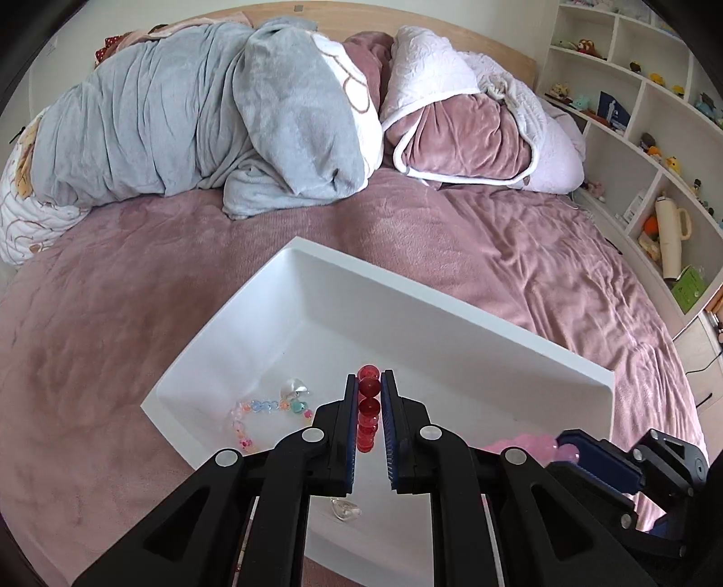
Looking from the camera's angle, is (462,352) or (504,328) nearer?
(504,328)

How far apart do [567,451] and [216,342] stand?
222 millimetres

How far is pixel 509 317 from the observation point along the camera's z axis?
333 mm

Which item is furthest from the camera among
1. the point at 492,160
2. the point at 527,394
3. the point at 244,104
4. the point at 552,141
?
the point at 552,141

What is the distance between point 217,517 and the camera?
44 millimetres

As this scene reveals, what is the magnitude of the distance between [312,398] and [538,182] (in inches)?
34.01

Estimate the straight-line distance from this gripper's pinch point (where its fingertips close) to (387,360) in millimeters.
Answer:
135

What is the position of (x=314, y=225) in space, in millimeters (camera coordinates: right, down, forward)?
(-75, -129, 397)

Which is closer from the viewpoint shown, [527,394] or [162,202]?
[527,394]

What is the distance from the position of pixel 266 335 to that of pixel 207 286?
15.0 centimetres

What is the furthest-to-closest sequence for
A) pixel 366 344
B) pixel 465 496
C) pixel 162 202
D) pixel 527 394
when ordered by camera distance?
pixel 162 202 → pixel 366 344 → pixel 527 394 → pixel 465 496

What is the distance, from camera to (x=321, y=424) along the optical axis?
0.09 meters

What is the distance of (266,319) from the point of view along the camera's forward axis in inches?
9.07

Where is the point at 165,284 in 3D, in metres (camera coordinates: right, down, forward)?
(-0.282, -0.039, 0.319)

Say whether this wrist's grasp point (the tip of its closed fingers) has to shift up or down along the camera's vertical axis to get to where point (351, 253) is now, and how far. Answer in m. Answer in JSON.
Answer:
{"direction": "up", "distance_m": 0.109}

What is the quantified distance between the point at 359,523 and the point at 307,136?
462 millimetres

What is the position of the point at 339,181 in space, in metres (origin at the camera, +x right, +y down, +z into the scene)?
(-0.040, -0.208, 0.408)

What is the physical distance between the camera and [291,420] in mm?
228

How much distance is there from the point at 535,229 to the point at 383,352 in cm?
56.1

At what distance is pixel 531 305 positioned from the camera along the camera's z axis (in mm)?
405

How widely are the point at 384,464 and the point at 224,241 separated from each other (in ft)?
1.22

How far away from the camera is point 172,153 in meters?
0.40

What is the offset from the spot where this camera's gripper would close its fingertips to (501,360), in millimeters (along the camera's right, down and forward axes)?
(100, 1, 52)

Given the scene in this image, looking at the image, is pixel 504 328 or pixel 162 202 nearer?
pixel 504 328

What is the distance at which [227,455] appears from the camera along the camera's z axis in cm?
6.6

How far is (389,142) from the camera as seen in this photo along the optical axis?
0.51 meters

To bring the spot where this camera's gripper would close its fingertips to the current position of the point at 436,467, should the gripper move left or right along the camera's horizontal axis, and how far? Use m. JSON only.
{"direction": "right", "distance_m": 0.020}
